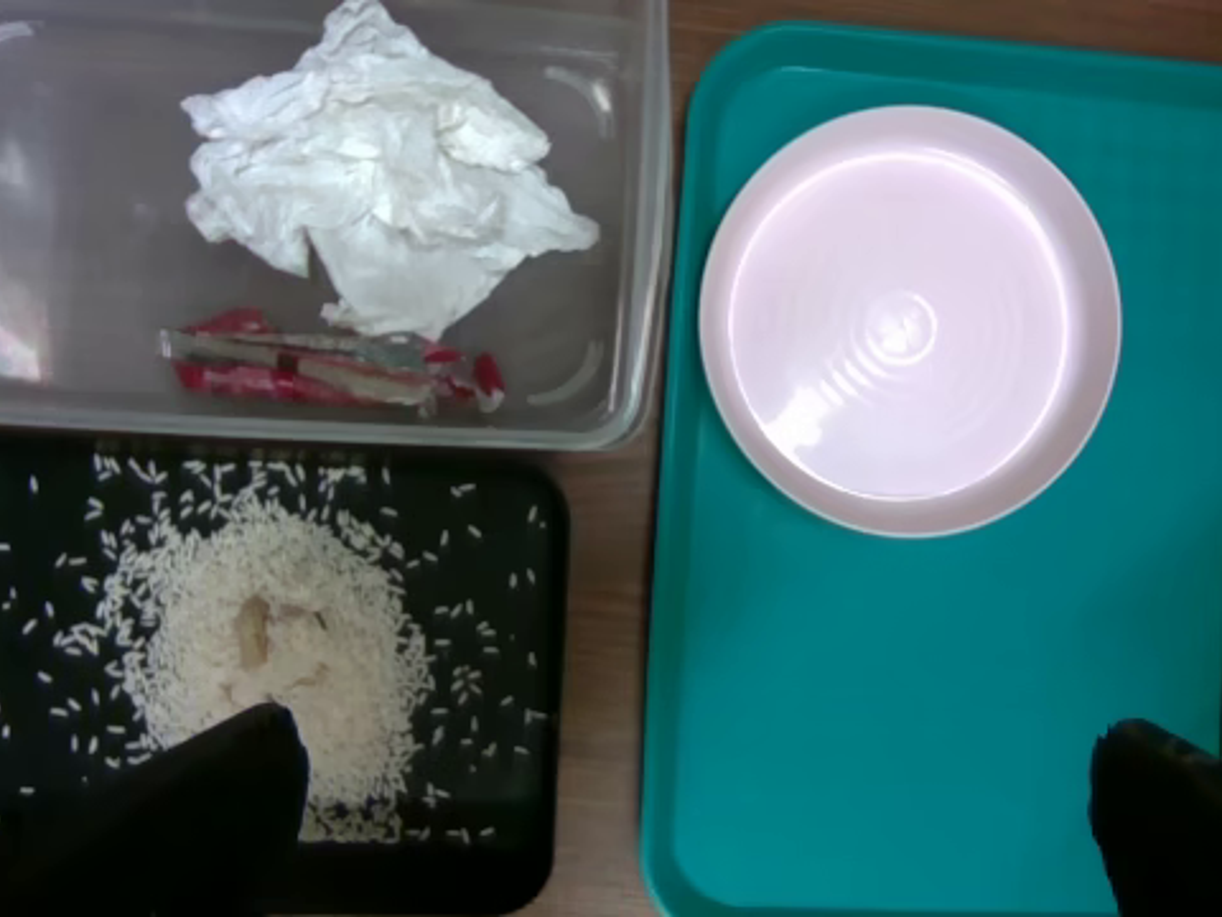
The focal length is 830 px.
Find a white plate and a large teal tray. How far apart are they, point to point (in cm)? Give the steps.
White plate: at (912, 284), depth ~ 37.7 cm
Large teal tray: at (894, 678), depth ~ 38.2 cm
Difference across the image ~ 18.1 cm
Depth difference = 38.2 - 37.7 = 0.5 cm
Distance = sqrt(difference across the image**2 + depth difference**2) = sqrt(18.1**2 + 0.5**2) = 18.1 cm
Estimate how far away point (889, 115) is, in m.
0.358
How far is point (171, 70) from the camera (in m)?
0.348
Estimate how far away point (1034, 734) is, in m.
0.388
